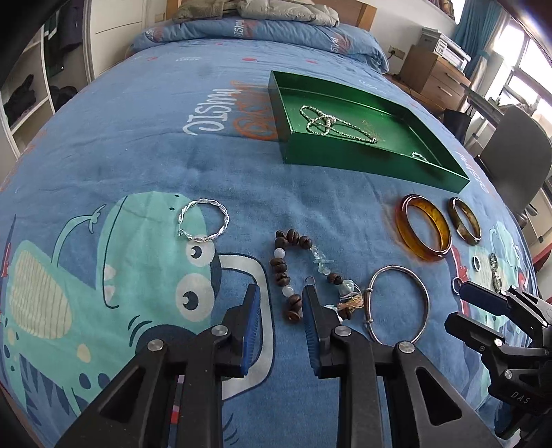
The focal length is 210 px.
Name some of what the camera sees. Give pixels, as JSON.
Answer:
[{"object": "bead bracelet", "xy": [304, 272]}]

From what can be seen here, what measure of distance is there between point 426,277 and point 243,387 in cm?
17.6

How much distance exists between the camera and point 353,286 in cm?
14.3

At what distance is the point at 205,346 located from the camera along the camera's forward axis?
67mm

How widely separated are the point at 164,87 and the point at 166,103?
9.8 centimetres

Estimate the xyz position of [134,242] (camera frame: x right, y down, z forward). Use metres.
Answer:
(-0.110, 0.006, 0.133)

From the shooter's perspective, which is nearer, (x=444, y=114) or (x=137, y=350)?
(x=137, y=350)

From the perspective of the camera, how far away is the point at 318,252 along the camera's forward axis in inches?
6.12

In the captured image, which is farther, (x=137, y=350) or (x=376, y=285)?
(x=376, y=285)

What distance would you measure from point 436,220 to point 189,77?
47.6 centimetres

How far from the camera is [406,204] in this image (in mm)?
184

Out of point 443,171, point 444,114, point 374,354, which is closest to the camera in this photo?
point 374,354

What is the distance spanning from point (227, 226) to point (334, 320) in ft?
0.334

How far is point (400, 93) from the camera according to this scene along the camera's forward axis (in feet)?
1.947

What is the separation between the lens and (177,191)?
6.30 inches

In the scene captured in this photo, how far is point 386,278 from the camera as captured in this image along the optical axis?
0.504ft

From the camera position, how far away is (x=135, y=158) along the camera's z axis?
0.560ft

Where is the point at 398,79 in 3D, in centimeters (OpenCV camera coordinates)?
(99.6, -131.7, 123.4)
